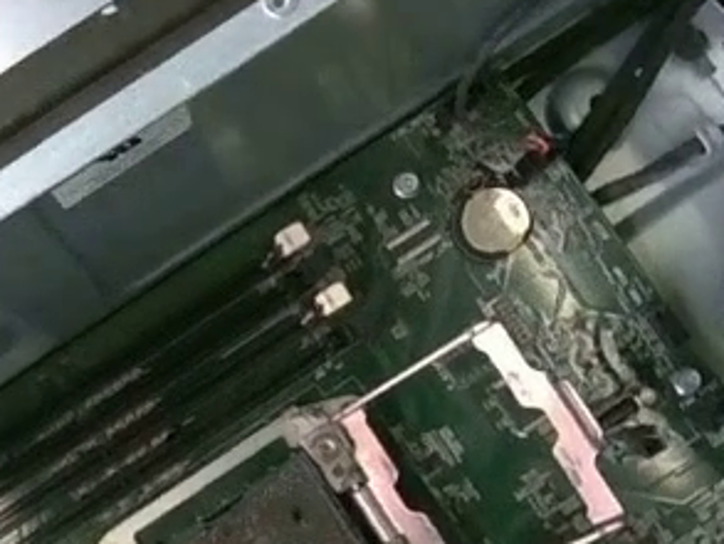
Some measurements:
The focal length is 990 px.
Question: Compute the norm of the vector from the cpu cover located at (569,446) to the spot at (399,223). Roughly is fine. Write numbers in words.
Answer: eighty-two millimetres

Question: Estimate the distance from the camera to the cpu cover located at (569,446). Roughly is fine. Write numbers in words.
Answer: two hundred eighty-nine millimetres

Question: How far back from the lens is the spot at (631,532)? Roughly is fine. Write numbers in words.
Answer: two hundred ninety-two millimetres

